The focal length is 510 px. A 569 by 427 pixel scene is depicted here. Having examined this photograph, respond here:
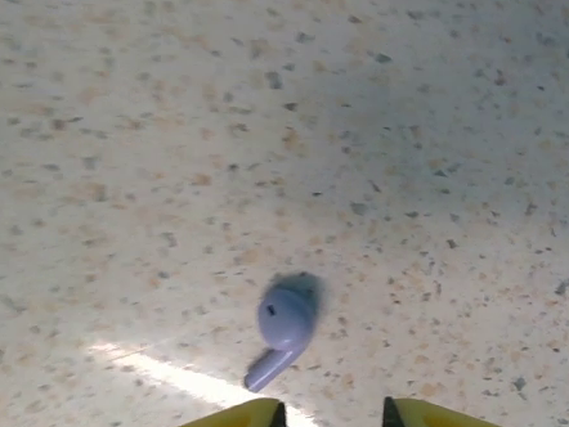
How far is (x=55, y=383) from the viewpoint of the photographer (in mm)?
155

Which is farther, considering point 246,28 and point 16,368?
point 16,368

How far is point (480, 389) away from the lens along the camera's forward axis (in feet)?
0.47

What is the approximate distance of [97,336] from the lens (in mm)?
151

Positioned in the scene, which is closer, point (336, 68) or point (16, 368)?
point (336, 68)

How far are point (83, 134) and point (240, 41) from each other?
0.05m

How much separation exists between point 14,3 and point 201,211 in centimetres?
7.0

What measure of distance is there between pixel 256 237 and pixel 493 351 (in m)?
0.08

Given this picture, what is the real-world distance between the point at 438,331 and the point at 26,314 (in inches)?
4.71

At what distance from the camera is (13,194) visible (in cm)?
14.5

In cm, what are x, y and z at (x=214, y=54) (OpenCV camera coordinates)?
(-1.8, -4.1, 13.3)

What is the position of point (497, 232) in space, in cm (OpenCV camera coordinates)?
(5.9, 0.5, 13.4)

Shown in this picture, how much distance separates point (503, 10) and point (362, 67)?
0.125 ft

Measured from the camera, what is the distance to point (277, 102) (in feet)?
0.44

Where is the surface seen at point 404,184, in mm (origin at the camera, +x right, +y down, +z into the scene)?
(32, -8, 134)

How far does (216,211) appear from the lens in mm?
140

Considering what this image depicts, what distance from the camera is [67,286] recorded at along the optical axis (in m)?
0.15

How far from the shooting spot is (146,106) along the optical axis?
0.448ft

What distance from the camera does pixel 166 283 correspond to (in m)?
0.15

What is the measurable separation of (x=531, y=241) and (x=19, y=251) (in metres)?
0.14
